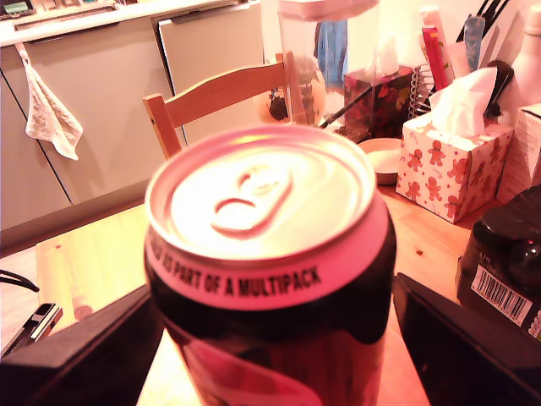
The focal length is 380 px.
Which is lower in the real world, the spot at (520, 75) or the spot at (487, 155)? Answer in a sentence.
The spot at (487, 155) is lower.
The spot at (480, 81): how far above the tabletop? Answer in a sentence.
It's 19.1 centimetres up.
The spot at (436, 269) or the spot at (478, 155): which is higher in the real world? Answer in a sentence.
It's the spot at (478, 155).
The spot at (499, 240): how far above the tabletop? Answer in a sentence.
Its height is 11.4 centimetres.
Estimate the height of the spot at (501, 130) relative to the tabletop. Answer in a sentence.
It's 12.6 centimetres up.
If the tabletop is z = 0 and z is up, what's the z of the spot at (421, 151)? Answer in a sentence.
Its height is 9.7 centimetres.
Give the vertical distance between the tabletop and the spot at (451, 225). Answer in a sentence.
It's 0.0 centimetres up.
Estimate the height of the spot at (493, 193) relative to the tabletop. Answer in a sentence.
Its height is 1.8 centimetres.
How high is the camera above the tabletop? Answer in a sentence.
The camera is at 38.5 centimetres.
